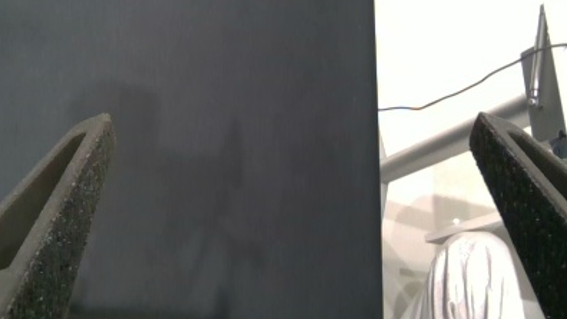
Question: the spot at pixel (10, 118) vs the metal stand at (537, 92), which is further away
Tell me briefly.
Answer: The metal stand at (537, 92), by depth.

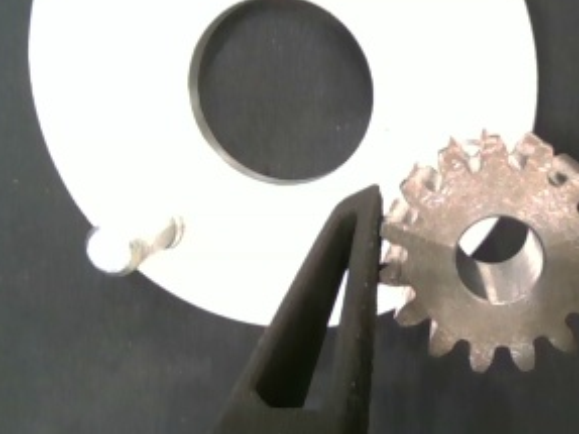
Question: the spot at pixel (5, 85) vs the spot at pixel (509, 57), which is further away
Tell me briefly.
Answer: The spot at pixel (5, 85), by depth.

